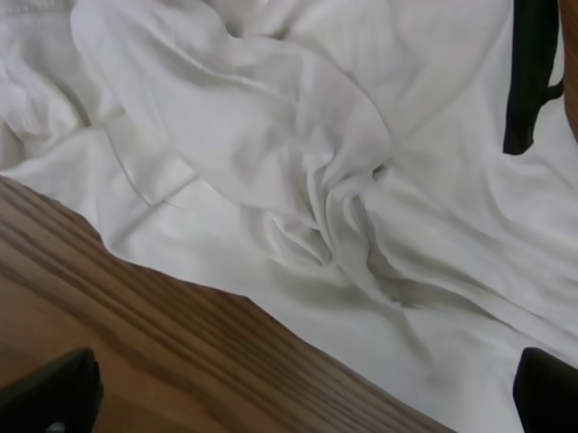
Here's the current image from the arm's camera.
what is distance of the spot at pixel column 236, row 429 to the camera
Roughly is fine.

12 in

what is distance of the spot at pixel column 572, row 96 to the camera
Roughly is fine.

9 in

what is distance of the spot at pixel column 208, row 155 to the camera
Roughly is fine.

8 in

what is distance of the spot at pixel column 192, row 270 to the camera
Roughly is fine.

9 in

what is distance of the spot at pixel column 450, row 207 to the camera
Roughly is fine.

9 in

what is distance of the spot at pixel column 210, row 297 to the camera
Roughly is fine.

10 in

